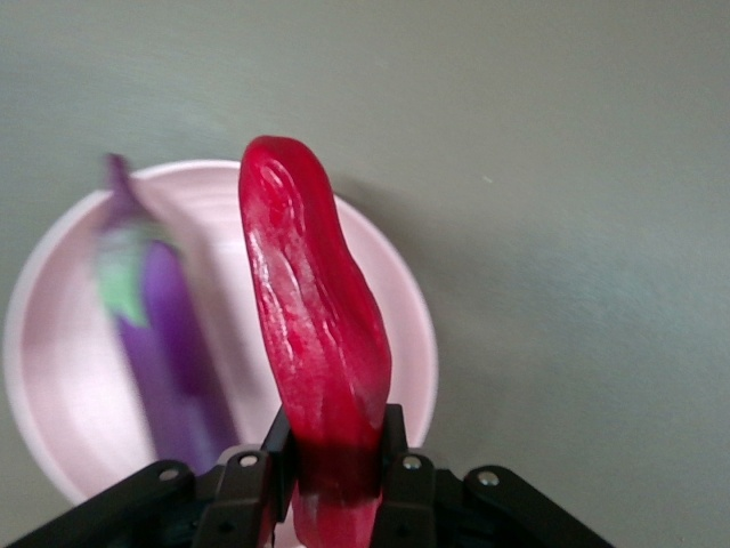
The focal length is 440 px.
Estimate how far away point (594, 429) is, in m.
0.243
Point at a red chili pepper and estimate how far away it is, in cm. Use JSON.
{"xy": [323, 330], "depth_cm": 11.9}
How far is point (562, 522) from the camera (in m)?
0.094
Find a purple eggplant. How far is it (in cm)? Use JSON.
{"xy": [140, 274], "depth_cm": 17.6}
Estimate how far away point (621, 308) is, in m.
0.232
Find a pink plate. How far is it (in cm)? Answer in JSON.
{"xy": [76, 410], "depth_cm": 22.1}
